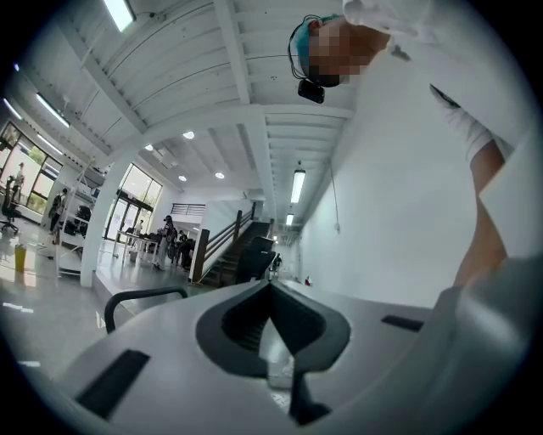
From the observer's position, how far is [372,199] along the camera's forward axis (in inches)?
36.87

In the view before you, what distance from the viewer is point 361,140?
3.391ft

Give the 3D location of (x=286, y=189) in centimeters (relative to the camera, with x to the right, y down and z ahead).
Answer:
(37.6, -75.6, 324.1)

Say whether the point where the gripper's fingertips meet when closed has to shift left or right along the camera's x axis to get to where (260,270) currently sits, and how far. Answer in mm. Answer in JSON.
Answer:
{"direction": "left", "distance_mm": 143}

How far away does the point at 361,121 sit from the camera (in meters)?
0.964

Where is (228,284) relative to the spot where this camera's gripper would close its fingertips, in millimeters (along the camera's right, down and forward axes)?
(-534, 752, 1310)

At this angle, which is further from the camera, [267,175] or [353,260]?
[267,175]

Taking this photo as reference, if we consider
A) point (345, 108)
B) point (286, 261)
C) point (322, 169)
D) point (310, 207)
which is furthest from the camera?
point (286, 261)

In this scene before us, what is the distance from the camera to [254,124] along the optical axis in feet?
4.621

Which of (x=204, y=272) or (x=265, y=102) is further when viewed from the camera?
(x=204, y=272)

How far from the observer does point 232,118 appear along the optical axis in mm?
1304

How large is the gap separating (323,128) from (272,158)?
3.391 feet

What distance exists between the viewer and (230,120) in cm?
132.4

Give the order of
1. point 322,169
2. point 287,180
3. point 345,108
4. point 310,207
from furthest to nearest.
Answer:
point 310,207, point 287,180, point 322,169, point 345,108

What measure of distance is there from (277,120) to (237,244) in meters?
3.694

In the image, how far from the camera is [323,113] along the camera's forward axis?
45.69 inches

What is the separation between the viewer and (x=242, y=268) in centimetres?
138.8

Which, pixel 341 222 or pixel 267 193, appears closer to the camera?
pixel 341 222

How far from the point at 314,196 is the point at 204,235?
116.51 inches

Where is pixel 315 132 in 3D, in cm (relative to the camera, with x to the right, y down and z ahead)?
(64.1, -126.2, 163.5)

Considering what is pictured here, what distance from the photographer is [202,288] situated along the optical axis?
2253 millimetres

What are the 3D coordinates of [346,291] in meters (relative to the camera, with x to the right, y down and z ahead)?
(0.846, 0.833, 1.213)

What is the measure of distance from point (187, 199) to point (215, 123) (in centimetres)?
579.0

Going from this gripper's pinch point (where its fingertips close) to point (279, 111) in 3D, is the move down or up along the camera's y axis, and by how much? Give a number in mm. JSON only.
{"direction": "up", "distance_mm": 1278}

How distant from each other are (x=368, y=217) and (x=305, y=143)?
1.509m

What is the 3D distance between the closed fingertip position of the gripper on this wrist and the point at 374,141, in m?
1.353

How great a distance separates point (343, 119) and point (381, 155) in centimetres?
100.9
